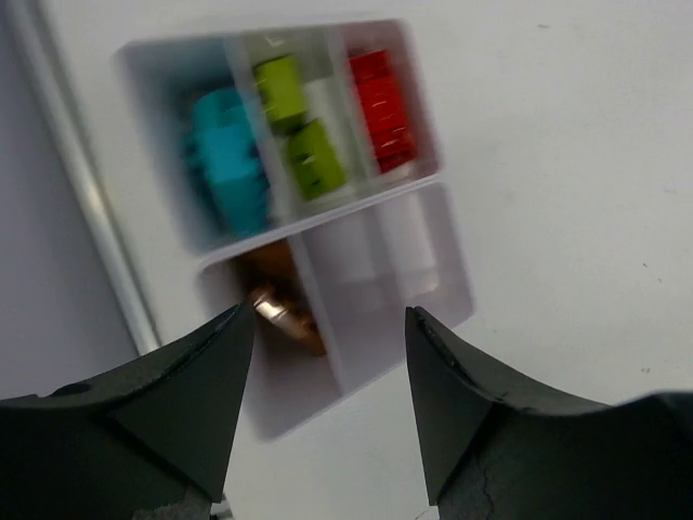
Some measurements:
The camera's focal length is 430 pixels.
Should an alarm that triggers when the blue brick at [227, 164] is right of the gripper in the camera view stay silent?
yes
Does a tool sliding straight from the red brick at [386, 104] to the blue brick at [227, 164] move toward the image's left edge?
yes
